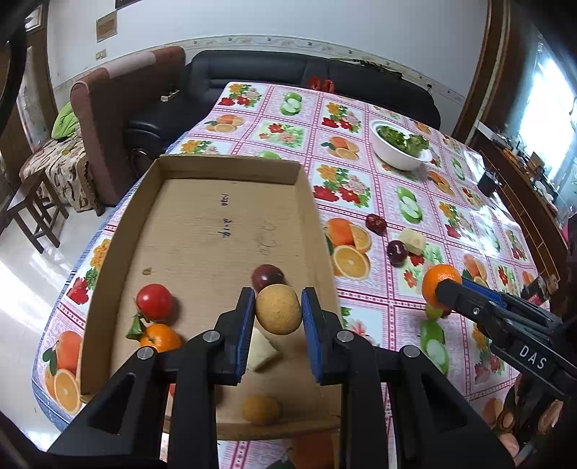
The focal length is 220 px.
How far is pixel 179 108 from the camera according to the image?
1.153 meters

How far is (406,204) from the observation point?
32.7 centimetres

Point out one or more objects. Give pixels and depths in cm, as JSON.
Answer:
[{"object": "dark plum", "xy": [267, 276], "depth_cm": 19.2}, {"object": "tomato", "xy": [154, 301], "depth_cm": 15.6}, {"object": "cardboard tray", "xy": [108, 260], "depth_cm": 16.7}, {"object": "tan round fruit", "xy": [278, 309], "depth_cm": 10.9}, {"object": "tangerine", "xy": [161, 338], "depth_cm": 13.7}, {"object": "pale cube", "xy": [262, 351], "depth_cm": 14.9}]

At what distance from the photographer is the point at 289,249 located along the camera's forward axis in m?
0.242

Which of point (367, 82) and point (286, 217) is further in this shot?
point (367, 82)

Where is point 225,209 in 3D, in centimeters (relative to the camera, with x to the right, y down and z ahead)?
(-6.3, -3.3, 26.6)

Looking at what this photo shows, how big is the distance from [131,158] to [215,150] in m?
1.168

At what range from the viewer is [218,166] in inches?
11.28

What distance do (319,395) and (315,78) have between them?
146.1 centimetres

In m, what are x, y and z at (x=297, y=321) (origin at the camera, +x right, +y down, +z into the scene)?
(0.010, 0.045, 0.112)

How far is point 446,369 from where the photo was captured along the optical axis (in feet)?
0.529

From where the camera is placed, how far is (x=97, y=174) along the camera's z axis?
100.4 cm

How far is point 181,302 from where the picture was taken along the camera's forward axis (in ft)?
0.611

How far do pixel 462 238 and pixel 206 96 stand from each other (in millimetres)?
1555

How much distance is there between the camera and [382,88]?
1.128 metres

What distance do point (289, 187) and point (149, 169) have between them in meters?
0.195

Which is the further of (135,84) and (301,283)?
(135,84)

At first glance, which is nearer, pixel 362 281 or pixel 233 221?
pixel 362 281
